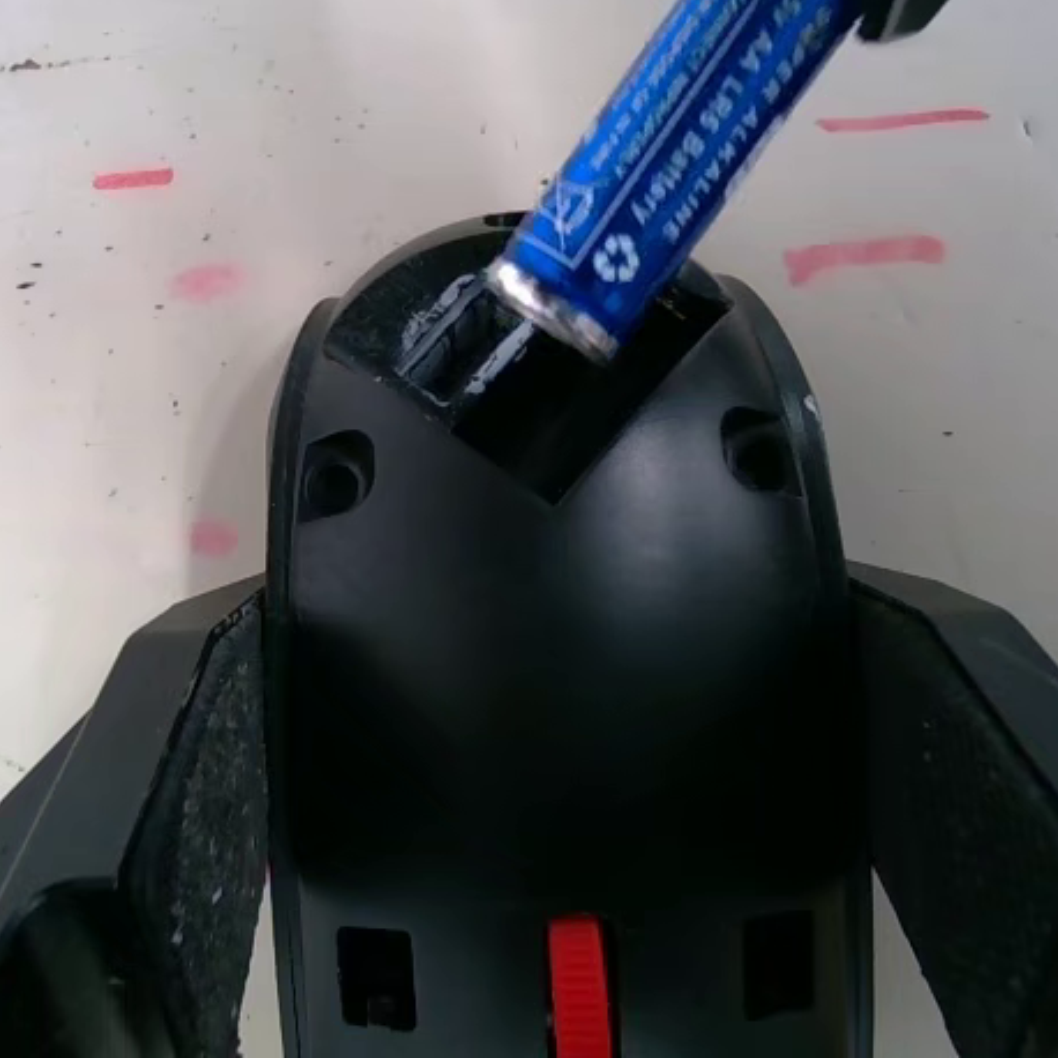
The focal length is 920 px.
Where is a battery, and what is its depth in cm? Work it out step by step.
Location: (761, 19)
Edges: (622, 85), (745, 172)
Apparent span = √((745 − 622)² + (172 − 85)²) = 151 px
Physical span ≈ 1.3 cm
Distance = focal length × physical span ÷ apparent span = 920 × 1.3 ÷ 151 = 7.9 cm
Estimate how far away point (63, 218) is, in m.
0.12
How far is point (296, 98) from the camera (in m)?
0.13
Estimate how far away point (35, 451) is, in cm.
11.5
